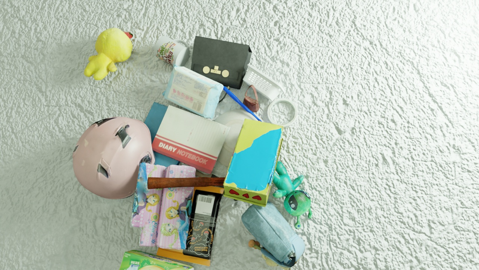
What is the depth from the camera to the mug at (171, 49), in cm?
113.0
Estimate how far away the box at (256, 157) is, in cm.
93.3
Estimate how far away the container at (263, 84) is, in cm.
105.5
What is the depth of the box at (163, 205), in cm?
95.5
